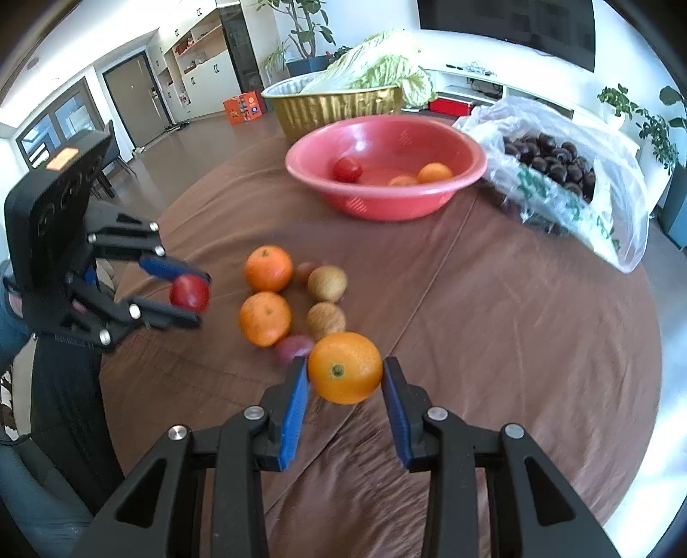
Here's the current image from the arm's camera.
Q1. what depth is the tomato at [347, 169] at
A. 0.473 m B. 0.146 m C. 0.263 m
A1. C

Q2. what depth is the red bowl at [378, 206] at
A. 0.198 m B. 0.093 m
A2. A

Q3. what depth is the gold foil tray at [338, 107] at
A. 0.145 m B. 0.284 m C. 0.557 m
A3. B

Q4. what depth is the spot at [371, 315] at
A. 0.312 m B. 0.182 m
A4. B

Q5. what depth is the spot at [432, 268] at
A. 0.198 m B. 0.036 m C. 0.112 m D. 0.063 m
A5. A

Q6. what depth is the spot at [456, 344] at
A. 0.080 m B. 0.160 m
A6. B

